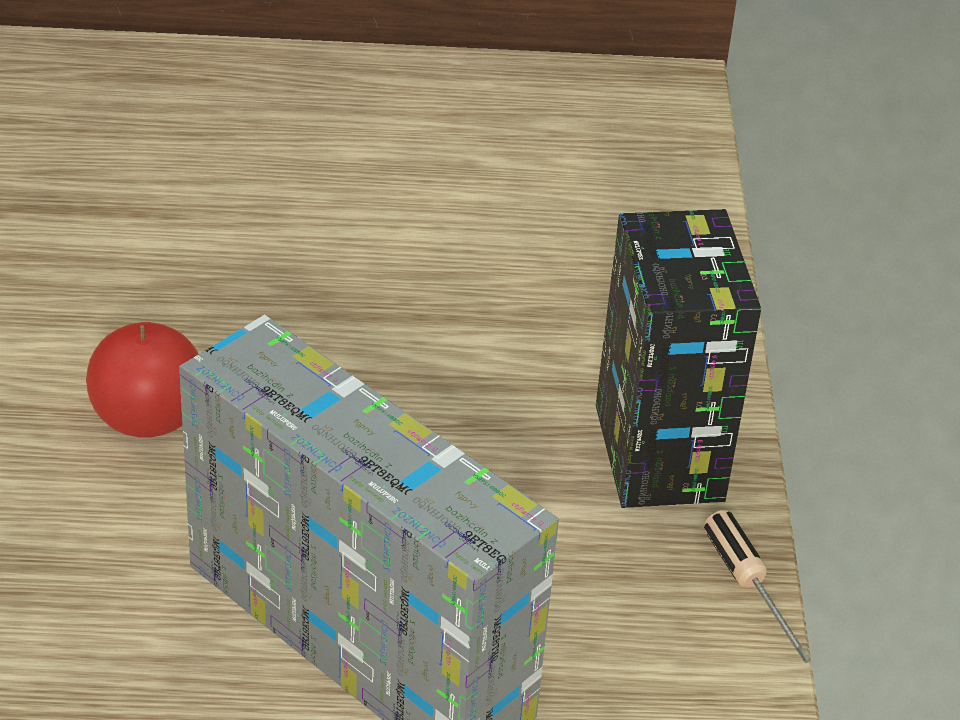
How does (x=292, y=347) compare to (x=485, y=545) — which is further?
(x=292, y=347)

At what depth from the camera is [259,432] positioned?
1.111 metres

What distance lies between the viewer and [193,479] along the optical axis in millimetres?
1188

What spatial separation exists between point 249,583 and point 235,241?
0.346m

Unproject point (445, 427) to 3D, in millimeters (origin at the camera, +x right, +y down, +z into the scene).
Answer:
(-22, 43, 1344)

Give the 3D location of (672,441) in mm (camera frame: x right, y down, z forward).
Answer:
(115, 49, 1265)

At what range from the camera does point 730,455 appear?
128.0 cm

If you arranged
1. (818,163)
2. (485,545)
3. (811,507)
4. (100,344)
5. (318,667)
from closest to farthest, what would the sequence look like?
(485,545)
(318,667)
(100,344)
(811,507)
(818,163)

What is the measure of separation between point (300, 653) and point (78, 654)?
0.125m

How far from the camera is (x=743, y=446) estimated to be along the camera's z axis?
4.415ft

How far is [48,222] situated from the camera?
1478 mm

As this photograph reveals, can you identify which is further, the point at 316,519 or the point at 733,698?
the point at 733,698

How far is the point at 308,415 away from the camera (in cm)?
111.3

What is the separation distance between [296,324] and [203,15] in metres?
0.406

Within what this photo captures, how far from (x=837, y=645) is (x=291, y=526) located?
1.288 metres

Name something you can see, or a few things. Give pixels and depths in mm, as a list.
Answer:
- box [675, 356]: 1219 mm

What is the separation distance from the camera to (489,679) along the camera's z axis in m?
1.101

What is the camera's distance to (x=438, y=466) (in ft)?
3.575
